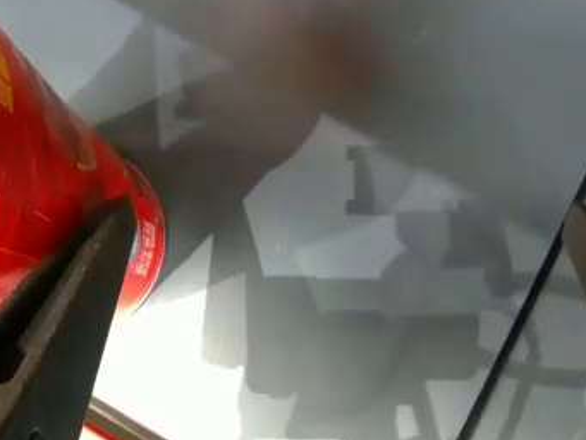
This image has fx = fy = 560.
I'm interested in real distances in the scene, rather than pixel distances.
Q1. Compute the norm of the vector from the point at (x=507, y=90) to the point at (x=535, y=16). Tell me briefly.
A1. Approximately 3.6 centimeters.

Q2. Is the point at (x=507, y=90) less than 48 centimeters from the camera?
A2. yes

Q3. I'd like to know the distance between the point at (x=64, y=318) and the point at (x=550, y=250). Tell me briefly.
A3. Looks like 17.5 centimeters.

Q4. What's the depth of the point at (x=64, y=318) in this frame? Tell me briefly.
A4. About 8.7 centimeters.

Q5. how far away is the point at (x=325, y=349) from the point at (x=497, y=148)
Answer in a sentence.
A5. It comes to 10.0 centimeters.

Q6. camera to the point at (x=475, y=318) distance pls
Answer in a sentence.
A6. That's 19.8 centimeters.

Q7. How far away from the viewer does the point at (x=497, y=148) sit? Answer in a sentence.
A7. It's roughly 21.4 centimeters from the lens.

